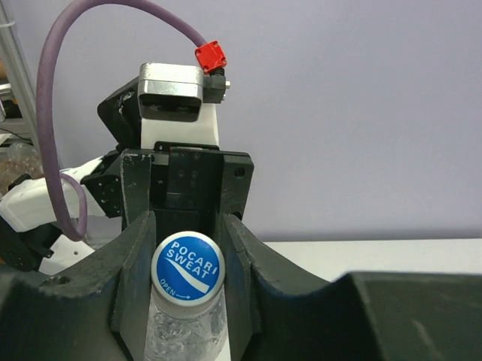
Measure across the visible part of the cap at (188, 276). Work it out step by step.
Real size ≈ 3.1 cm
Edge pixels: (179, 233), (197, 313)
Size in the image = √((197 - 179)² + (313 - 233)²) = 82 px
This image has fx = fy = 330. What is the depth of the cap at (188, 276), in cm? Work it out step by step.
Depth = focal length · real size / size in the image = 330 · 3.1 / 82 = 12.5 cm
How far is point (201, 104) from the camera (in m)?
0.221
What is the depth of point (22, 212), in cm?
45.3
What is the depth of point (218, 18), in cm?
53.6
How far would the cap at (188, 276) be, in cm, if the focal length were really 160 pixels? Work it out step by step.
Depth = focal length · real size / size in the image = 160 · 3.1 / 82 = 6.0 cm
